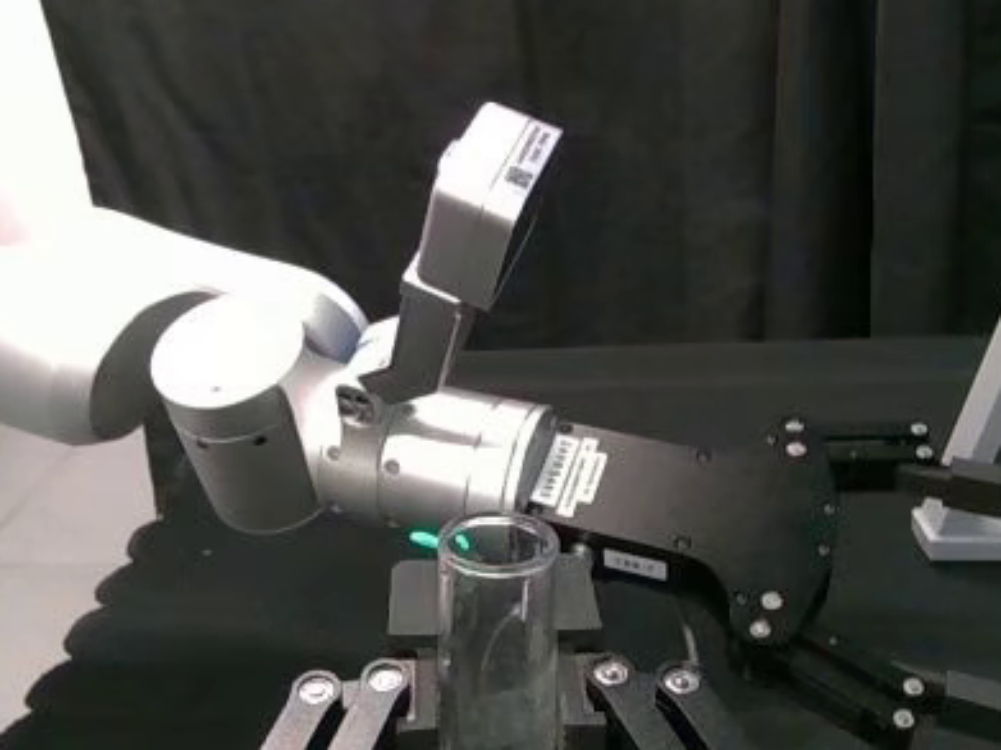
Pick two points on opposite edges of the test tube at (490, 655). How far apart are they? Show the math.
Physical size ≈ 1.7 cm
Opposite edges: (439, 655), (556, 655)
Size in pixels = 556 − 439 = 117 px
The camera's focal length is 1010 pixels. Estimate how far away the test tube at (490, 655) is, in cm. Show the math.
Depth = focal length × physical size / size in pixels = 1010 × 1.7 / 117 = 14.7 cm
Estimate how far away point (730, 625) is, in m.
0.296
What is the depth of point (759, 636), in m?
0.290
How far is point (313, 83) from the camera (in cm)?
126.4
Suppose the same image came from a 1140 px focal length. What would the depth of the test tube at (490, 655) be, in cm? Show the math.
Depth = focal length × physical size / size in pixels = 1140 × 1.7 / 117 = 16.6 cm
